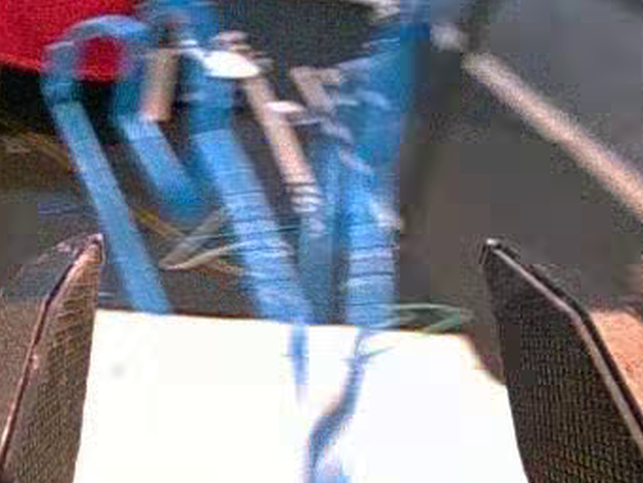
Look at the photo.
Which sits further from the lens, the point at [545, 289] or the point at [27, 429]? Format: JSON
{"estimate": "point at [545, 289]"}

How far does the camera sit from the point at [25, 293], in millimeters? A rough figure will do. Format: JSON
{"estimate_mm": 87}

Find the depth of the point at [562, 376]. In millimeters, please. A rough figure will do. Format: JSON
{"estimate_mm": 92}

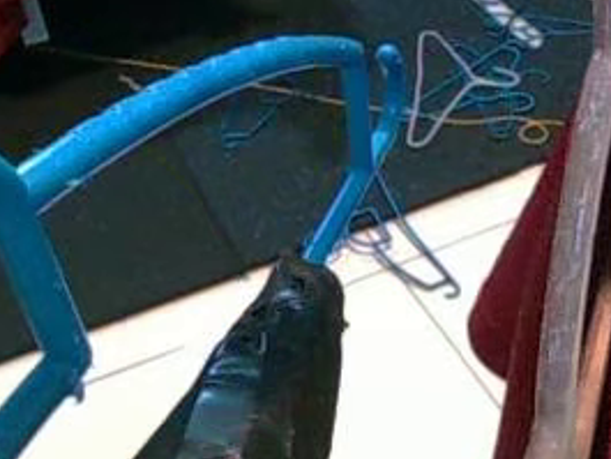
Which sits further from the lens, the point at [406, 337] or the point at [436, 91]? Format: JSON
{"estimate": "point at [436, 91]"}

How far does the camera sit from the point at [277, 402], in millimeters? A rough figure will do. Format: JSON
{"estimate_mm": 78}

Find the depth of the point at [24, 171]. In millimeters, please. A rough figure will do. Format: JSON
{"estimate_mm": 196}

